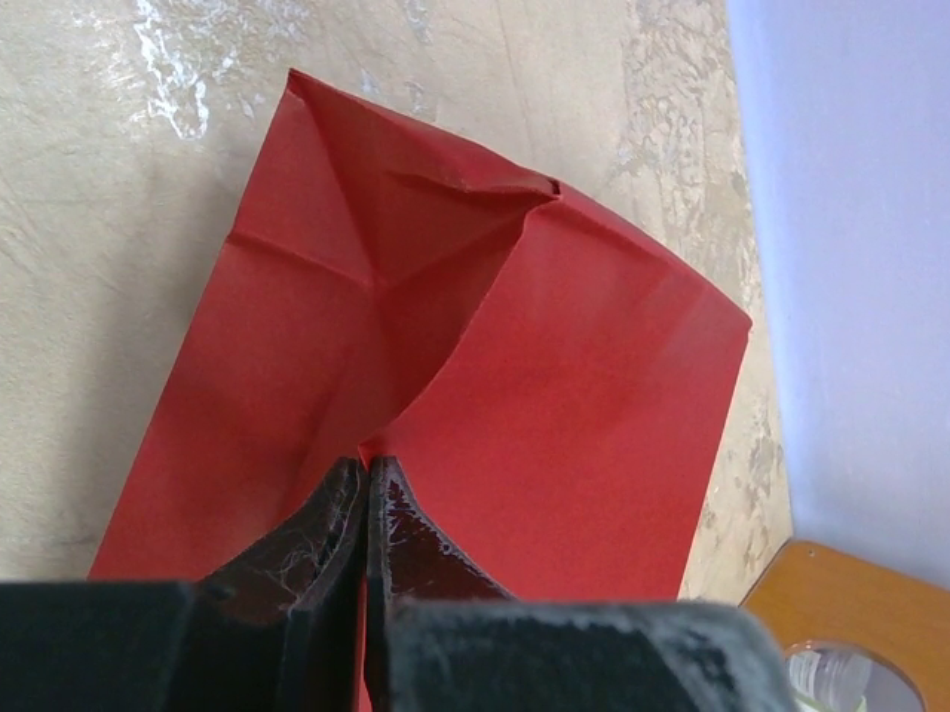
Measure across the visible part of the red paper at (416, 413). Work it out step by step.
Real span ≈ 19.5 cm
Edge pixels: (192, 323), (694, 525)
Apparent span = √((694 - 192)² + (525 - 323)²) = 541 px
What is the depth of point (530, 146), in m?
0.30
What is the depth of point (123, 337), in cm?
21.0
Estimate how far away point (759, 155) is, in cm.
42.4
